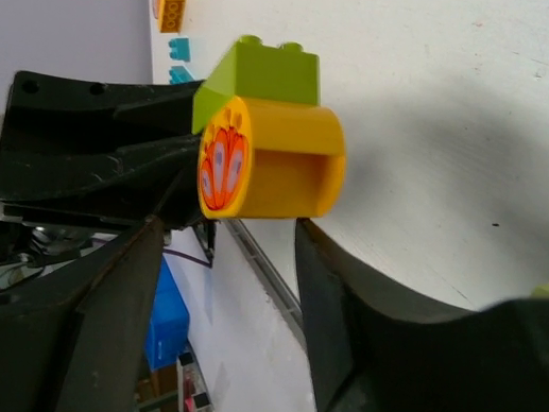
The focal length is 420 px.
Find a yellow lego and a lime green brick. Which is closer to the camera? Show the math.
Yellow lego: pixel (172, 0), depth ≈ 59.6 cm
Lime green brick: pixel (254, 70), depth ≈ 13.4 cm
Compare the depths: 13.4 < 59.6
Closer to the camera: lime green brick
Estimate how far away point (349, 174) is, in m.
0.32
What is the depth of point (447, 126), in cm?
23.1
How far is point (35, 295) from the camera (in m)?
0.08
